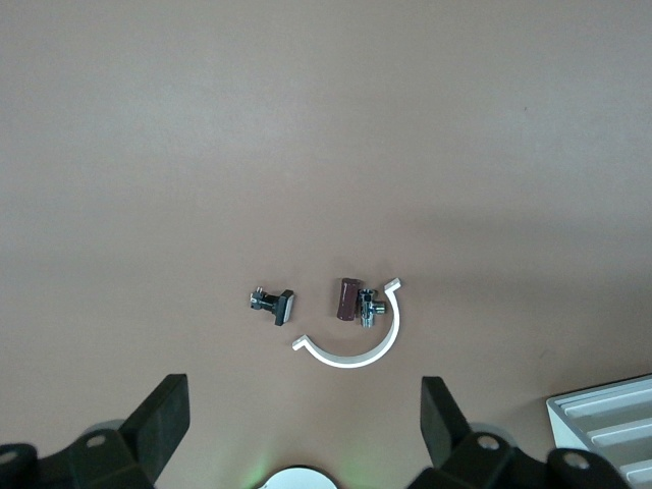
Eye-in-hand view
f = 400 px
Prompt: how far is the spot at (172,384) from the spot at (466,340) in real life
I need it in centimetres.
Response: 57.3 cm.

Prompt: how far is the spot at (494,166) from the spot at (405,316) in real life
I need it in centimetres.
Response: 26.2 cm.

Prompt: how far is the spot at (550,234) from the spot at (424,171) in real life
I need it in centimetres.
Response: 21.5 cm.

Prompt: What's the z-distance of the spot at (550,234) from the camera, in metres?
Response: 0.591 m.

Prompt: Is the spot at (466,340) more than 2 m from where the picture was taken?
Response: No.

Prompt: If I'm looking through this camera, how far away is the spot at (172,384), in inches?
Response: 5.5 in.

